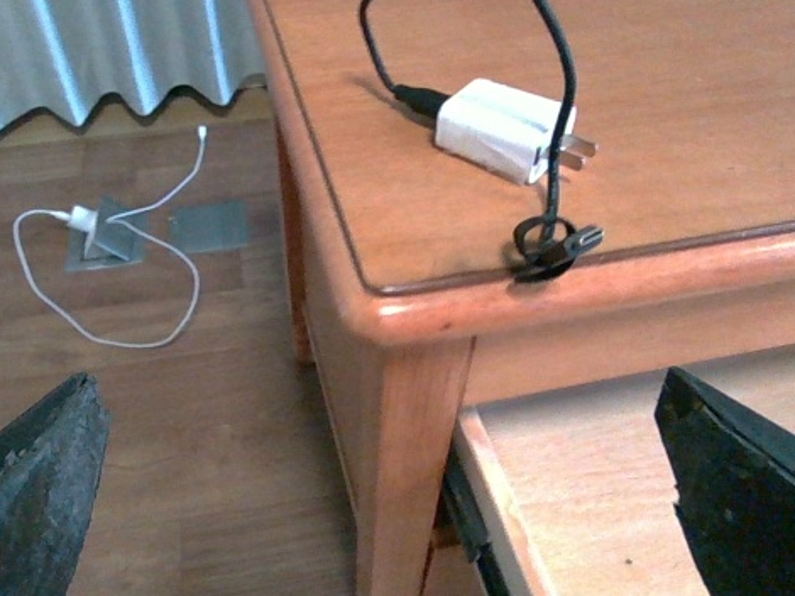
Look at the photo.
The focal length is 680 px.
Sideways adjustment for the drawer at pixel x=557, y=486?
Something like 13.9 cm to the right.

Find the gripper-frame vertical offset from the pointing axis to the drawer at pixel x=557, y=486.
Go 24.2 cm down.

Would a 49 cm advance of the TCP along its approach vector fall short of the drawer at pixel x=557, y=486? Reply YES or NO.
NO

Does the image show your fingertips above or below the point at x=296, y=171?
The fingertips appear below the point at x=296, y=171 in the image.

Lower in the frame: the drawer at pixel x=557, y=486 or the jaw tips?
The drawer at pixel x=557, y=486 is lower in the frame.

